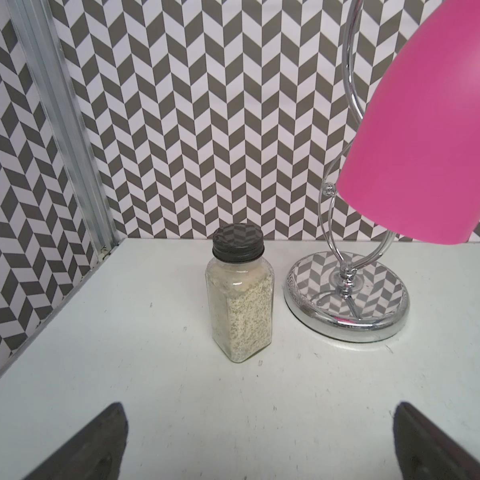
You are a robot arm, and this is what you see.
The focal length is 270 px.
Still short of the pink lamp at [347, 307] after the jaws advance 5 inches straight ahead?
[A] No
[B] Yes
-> [B] Yes
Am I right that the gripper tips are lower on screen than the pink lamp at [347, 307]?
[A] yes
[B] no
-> [A] yes
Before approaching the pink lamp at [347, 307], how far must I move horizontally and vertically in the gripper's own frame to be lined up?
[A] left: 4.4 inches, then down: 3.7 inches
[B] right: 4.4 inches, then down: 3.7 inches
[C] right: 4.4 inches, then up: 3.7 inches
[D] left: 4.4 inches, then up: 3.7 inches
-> [B] right: 4.4 inches, then down: 3.7 inches
